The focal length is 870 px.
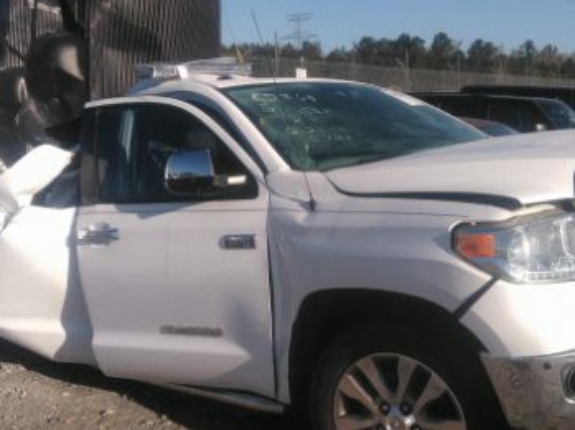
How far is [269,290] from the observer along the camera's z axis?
3701mm

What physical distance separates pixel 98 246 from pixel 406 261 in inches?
73.1

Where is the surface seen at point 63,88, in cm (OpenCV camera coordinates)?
(-176, -99, 684)

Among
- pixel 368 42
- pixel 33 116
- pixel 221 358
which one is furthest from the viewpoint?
pixel 368 42

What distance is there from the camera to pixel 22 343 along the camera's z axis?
16.1 feet

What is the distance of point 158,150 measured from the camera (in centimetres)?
444

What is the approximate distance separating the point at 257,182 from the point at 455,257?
106cm

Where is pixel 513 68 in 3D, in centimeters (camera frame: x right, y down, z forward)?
(1088, -706, 4218)

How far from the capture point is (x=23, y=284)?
476 cm

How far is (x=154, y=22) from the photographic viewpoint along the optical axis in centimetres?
732

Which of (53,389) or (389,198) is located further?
(53,389)

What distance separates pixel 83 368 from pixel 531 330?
11.1 feet

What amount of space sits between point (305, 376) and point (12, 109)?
419 centimetres

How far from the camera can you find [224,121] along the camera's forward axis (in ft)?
13.3

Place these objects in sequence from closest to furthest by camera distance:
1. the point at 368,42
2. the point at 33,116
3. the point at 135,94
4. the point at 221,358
the point at 221,358
the point at 135,94
the point at 33,116
the point at 368,42

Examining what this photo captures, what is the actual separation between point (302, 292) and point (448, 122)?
160 centimetres

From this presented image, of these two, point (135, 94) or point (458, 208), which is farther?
point (135, 94)

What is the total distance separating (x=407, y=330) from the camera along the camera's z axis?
330 cm

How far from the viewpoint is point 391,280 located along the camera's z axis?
10.6 ft

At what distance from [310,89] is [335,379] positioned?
1.71 metres

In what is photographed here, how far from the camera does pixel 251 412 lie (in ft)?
15.6

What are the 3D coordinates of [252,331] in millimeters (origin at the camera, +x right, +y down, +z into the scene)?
(-152, 513, 3797)

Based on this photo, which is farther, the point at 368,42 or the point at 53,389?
the point at 368,42
